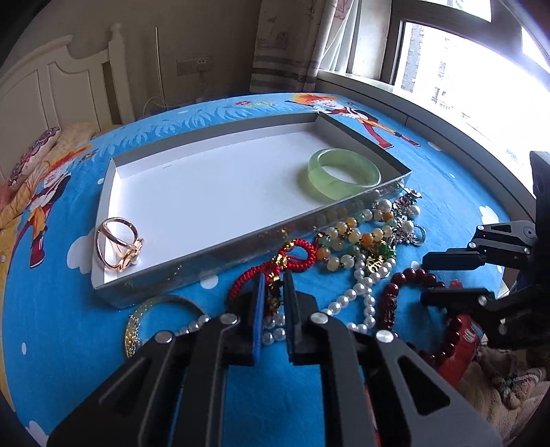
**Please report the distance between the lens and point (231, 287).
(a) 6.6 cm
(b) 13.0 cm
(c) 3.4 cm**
b

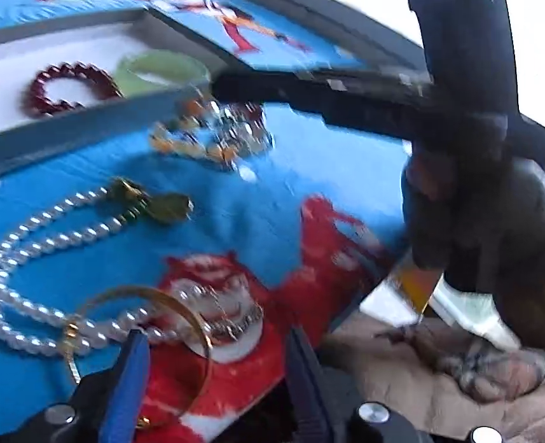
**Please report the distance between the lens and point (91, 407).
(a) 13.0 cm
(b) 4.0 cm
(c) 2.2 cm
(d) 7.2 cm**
d

